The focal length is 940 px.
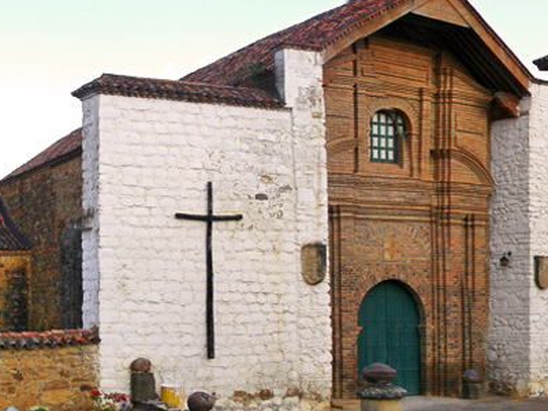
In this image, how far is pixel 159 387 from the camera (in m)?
13.0

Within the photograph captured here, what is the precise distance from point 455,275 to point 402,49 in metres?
4.11

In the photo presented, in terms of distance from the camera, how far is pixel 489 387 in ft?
55.8

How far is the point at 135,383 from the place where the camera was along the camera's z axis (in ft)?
41.3

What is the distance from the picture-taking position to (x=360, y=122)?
15.7 m

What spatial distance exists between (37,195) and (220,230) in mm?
7653

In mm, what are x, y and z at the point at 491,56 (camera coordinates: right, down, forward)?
(3810, -2615, 16355)

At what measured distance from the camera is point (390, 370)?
1286 centimetres

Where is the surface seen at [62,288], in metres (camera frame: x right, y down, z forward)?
(-3.87, 1.53, 17.47)

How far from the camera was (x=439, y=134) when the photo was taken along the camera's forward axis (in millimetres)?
16614

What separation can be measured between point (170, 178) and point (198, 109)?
1.08 metres

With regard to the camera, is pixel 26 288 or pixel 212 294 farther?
pixel 26 288

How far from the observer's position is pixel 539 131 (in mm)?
16842

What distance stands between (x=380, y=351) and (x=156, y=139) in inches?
222

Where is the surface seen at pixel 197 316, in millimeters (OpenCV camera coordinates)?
(-1080, 1568, 13376)

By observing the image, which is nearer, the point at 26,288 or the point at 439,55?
the point at 439,55

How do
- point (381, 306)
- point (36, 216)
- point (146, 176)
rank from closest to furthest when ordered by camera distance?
point (146, 176) → point (381, 306) → point (36, 216)

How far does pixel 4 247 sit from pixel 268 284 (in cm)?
944

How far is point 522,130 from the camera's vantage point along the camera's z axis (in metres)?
16.8

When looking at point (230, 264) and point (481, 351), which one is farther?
point (481, 351)

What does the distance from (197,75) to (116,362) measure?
753cm

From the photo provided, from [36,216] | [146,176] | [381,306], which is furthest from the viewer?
[36,216]

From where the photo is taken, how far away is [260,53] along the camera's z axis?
1644cm
